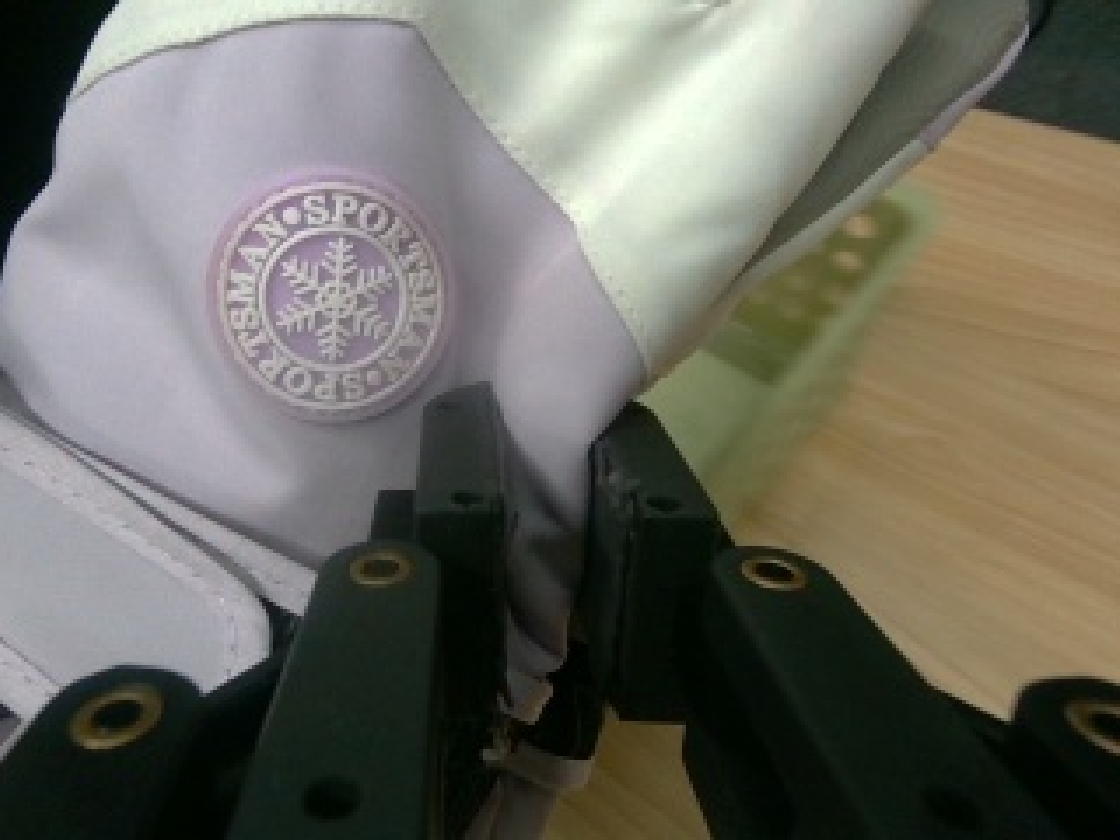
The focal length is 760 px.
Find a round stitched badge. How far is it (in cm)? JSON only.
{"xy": [327, 271], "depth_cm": 9.7}
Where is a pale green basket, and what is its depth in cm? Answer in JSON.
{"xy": [743, 400], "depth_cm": 29.5}
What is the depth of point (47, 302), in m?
0.105
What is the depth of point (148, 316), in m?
0.104
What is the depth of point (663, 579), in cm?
7.9
